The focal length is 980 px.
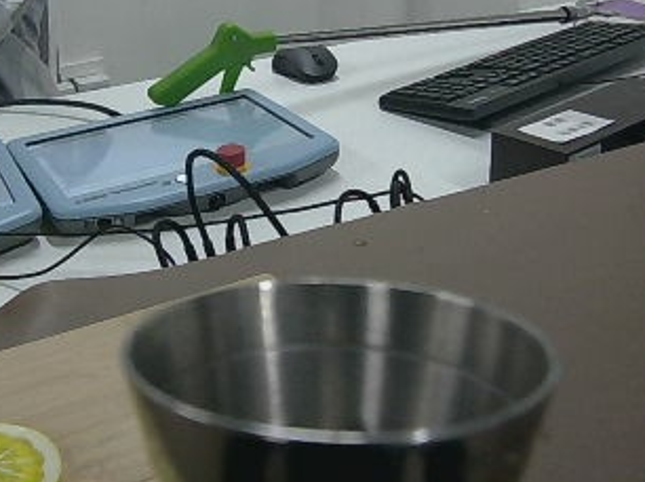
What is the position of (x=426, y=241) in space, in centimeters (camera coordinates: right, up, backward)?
(6.6, 0.1, -63.6)

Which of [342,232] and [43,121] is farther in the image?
[43,121]

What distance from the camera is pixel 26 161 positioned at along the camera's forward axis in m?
0.957

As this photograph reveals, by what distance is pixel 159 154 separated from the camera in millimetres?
979

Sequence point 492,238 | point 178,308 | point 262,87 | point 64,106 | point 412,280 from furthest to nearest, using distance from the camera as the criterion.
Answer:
point 262,87, point 64,106, point 492,238, point 412,280, point 178,308

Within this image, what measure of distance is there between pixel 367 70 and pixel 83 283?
31.47 inches

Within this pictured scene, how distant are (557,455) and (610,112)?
570 millimetres

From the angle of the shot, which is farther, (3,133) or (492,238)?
(3,133)

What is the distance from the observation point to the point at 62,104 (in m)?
1.180

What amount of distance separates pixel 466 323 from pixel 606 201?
0.459 meters

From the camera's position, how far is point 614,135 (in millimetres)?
903

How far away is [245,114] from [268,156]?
0.414ft

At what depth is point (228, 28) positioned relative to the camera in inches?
42.75

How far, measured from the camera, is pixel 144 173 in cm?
93.5

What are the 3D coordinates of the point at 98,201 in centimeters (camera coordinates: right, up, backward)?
(-20.4, 3.6, -88.0)

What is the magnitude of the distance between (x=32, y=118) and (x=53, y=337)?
27.38 inches

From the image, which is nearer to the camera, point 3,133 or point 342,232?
point 342,232

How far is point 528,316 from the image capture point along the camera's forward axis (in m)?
0.556

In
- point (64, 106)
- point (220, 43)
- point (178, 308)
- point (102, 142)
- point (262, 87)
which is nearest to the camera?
point (178, 308)

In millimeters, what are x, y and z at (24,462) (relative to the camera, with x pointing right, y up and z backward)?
(-124, -92, -409)

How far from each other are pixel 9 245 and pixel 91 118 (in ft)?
1.062

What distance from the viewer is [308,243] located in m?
0.634

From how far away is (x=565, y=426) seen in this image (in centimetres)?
47.0
